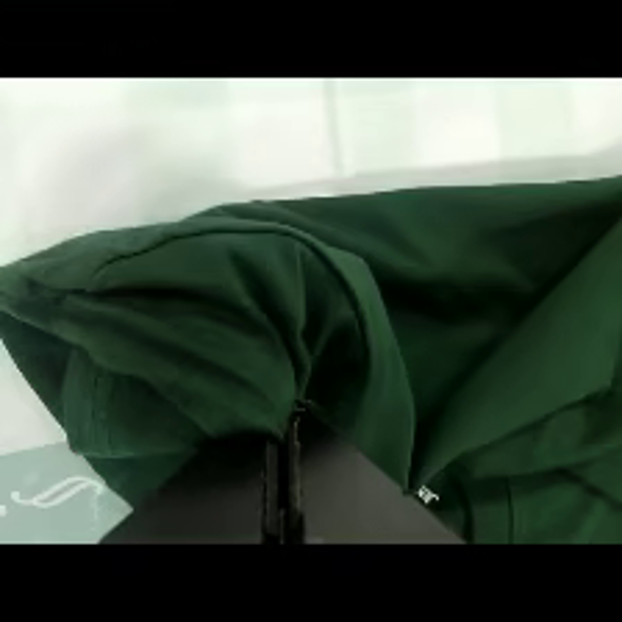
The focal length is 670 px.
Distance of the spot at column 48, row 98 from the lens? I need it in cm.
Roughly 23.1 cm.
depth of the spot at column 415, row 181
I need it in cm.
Its depth is about 27.5 cm.
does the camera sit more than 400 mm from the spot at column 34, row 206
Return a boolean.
False
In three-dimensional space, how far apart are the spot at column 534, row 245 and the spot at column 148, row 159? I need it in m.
Just about 0.153 m.
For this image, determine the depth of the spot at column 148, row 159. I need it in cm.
Maybe 24.3 cm.
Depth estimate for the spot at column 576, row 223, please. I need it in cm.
Roughly 26.8 cm.
